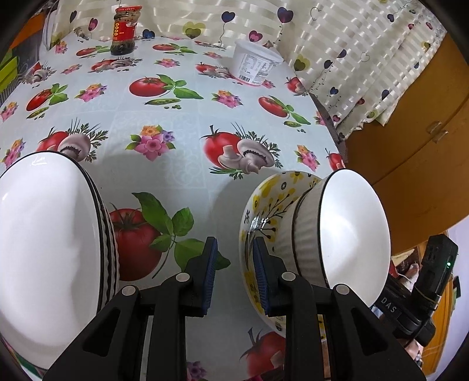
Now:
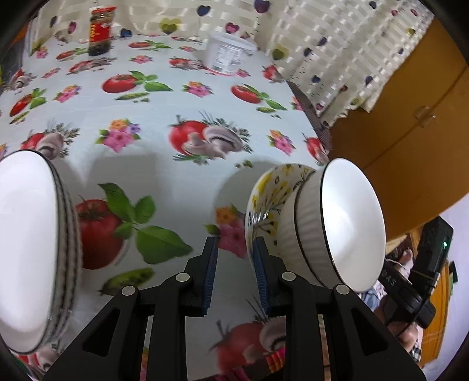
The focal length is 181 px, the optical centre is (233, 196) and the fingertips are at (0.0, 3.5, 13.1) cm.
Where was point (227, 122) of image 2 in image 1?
[259, 136]
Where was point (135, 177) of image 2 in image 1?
[170, 187]
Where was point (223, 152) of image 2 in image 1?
[256, 166]
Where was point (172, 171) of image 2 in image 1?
[209, 184]
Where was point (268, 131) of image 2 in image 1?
[295, 146]
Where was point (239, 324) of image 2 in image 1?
[267, 332]
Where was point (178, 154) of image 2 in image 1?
[214, 167]
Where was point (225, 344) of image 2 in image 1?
[255, 351]
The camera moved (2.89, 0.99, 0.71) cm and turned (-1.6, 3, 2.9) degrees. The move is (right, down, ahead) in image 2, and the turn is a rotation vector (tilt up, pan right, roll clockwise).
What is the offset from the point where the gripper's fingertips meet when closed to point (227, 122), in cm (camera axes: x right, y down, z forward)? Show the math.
Same point in image 1: (259, 136)
Lens distortion: too large to triangulate
Estimated depth ~ 25.9 cm
Right of the camera ~ -0.8 cm
Down from the camera ~ -11.3 cm
Offset = (right, down, depth) - fingertips = (-0.8, -11.3, 25.9) - (0.0, 3.5, 13.1) = (-0.8, -14.8, 12.8) cm
Between the fingers? no
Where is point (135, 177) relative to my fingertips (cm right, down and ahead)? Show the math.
Same point in image 1: (170, 187)
Lens distortion: too large to triangulate
Estimated depth ~ 16.7 cm
Right of the camera ~ -10.1 cm
Down from the camera ~ -2.0 cm
Offset = (right, down, depth) - fingertips = (-10.1, -2.0, 16.7) - (0.0, 3.5, 13.1) = (-10.1, -5.5, 3.6) cm
Between the fingers? no
